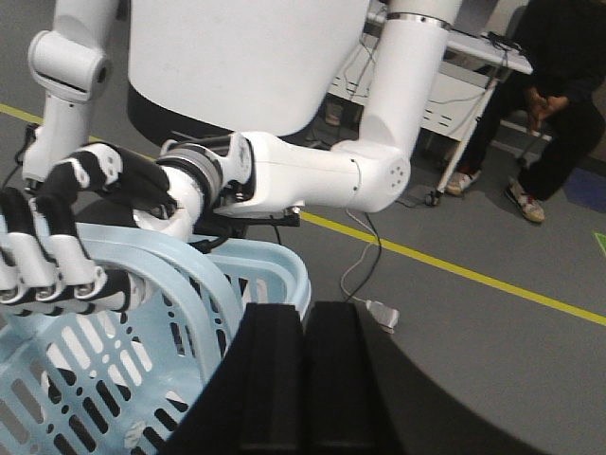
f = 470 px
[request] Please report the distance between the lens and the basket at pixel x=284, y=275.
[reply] 40.7 cm.
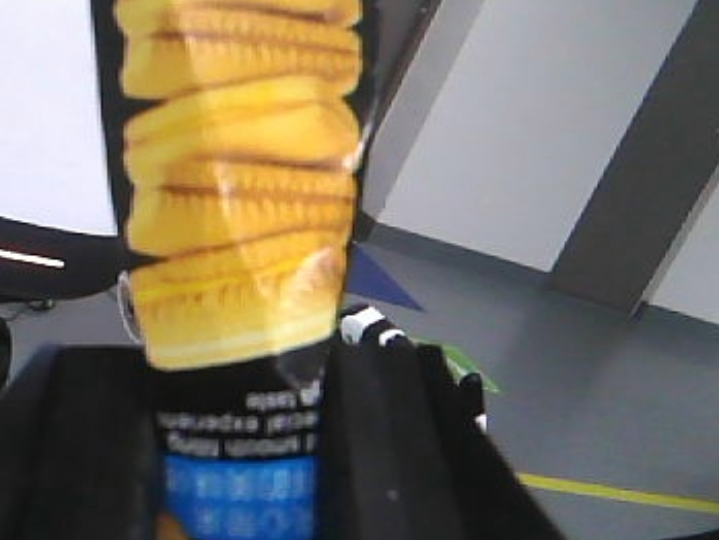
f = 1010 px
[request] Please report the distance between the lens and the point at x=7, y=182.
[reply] 70.1 cm.
